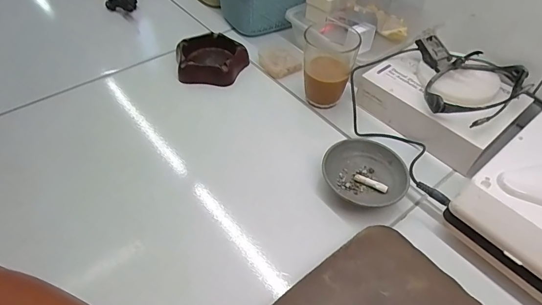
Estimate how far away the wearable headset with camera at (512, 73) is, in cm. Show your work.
Opposite edges: (416, 44), (532, 86)
True size ≈ 14.3 cm
Apparent size = √((532 - 416)² + (86 - 44)²) = 123 px
Focal length ≈ 370 px
Depth = focal length × true size / apparent size = 370 × 14.3 / 123 = 43.0 cm
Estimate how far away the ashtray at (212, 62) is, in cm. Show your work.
Opposite edges: (176, 59), (249, 59)
True size ≈ 10.5 cm
Apparent size = 249 - 176 = 73 px
Depth = focal length × true size / apparent size = 370 × 10.5 / 73 = 53.2 cm
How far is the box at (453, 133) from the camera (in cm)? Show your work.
Opposite edges: (360, 69), (500, 150)
True size ≈ 20.1 cm
Apparent size = √((500 - 360)² + (150 - 69)²) = 162 px
Depth = focal length × true size / apparent size = 370 × 20.1 / 162 = 45.9 cm
